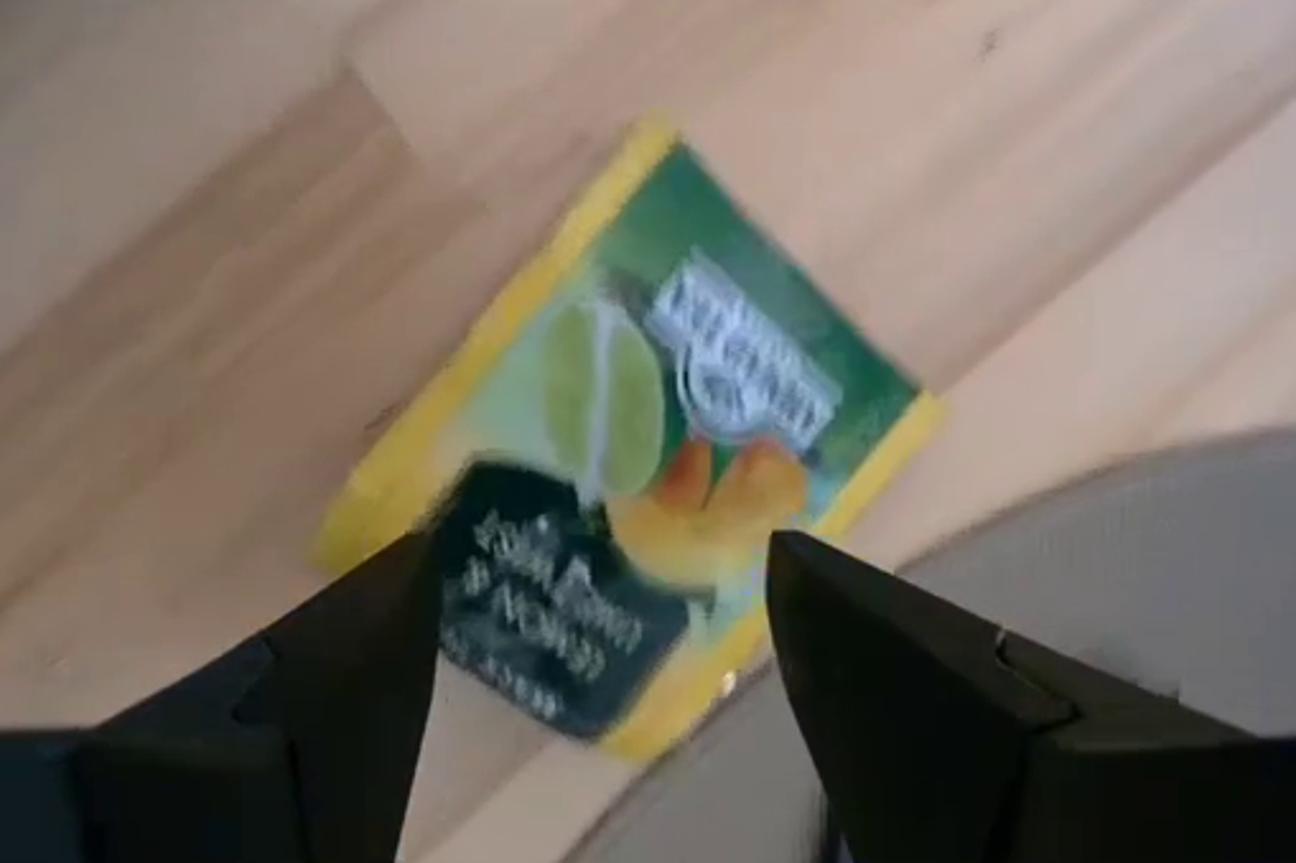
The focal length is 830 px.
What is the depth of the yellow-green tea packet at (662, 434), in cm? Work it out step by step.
True size ≈ 7.5 cm
Opposite edges: (467, 668), (800, 269)
Size in the image = sqrt((800 - 467)^2 + (668 - 269)^2) = 520 px
Distance from the camera = focal length * true size / size in the image = 830 * 7.5 / 520 = 12.0 cm
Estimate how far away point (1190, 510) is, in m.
0.148
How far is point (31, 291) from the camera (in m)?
0.099
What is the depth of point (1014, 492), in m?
0.140
